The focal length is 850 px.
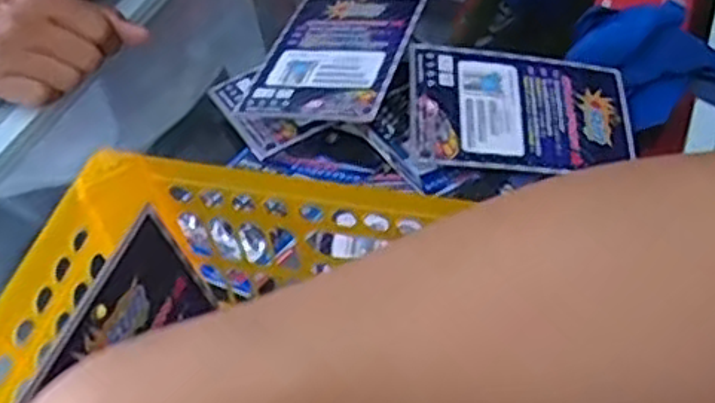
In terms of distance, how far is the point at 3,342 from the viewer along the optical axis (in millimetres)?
352

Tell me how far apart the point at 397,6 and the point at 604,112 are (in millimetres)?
184

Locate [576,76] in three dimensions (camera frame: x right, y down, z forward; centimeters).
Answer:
(16.3, -9.3, 61.6)

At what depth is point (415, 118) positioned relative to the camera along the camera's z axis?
0.585m

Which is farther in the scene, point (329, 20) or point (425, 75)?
point (329, 20)

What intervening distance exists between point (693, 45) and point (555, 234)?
0.462 metres

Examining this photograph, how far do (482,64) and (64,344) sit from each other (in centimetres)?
35.8

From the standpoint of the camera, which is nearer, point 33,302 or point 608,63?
point 33,302

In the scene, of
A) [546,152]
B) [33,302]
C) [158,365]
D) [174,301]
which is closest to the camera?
[158,365]

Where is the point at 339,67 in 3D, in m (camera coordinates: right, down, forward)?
(-0.011, -0.097, 0.620)

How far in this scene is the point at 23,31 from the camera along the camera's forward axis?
67.7 centimetres

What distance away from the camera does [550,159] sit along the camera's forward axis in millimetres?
572

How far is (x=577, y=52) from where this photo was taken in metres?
0.638

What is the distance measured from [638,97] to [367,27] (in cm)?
21.2

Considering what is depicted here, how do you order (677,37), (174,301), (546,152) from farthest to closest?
(677,37), (546,152), (174,301)

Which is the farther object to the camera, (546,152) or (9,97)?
(9,97)

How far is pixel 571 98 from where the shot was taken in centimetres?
60.3

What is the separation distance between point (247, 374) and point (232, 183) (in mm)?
145

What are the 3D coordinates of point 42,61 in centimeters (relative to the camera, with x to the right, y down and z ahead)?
(-23.4, -10.6, 67.8)

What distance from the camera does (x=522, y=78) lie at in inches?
23.87

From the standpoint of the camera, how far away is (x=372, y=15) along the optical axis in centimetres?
66.4

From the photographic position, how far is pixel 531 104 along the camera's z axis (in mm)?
594

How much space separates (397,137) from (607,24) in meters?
0.193
